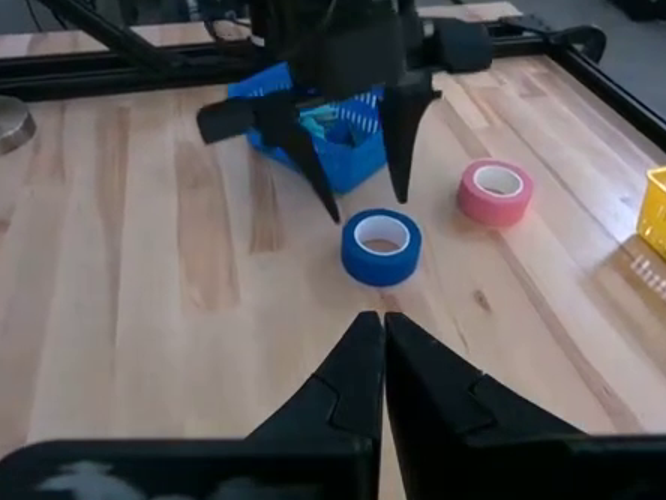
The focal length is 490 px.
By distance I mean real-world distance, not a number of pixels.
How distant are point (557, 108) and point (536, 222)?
8.17 inches

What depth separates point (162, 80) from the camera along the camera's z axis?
560 mm

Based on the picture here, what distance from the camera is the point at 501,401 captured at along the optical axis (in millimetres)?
66

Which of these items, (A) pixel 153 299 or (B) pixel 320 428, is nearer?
(B) pixel 320 428

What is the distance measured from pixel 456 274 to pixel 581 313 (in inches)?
3.69

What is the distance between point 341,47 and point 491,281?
207 mm

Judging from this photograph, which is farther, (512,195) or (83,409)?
(512,195)

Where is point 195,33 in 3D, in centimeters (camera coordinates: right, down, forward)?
(-17.8, -28.1, 64.2)

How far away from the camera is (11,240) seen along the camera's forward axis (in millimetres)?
393

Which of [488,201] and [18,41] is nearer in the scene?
[488,201]

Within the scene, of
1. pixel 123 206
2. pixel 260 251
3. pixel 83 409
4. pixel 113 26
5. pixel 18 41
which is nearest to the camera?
pixel 83 409

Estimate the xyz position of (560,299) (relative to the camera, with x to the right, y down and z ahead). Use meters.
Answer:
(0.170, 0.037, 0.360)

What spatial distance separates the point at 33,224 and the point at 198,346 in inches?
7.67

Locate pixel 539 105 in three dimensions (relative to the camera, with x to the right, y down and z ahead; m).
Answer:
(0.237, -0.165, 0.556)

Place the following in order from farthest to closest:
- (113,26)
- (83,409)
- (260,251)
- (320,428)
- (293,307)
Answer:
(113,26) → (260,251) → (293,307) → (83,409) → (320,428)

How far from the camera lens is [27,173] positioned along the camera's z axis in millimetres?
453

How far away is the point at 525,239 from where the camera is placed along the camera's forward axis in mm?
405

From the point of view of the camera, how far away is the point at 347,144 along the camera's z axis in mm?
477

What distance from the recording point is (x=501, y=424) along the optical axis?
59mm

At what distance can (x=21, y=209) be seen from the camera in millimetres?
419

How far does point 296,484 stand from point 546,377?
12.62 inches

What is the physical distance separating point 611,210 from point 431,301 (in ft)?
0.672

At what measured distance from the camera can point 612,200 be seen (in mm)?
441
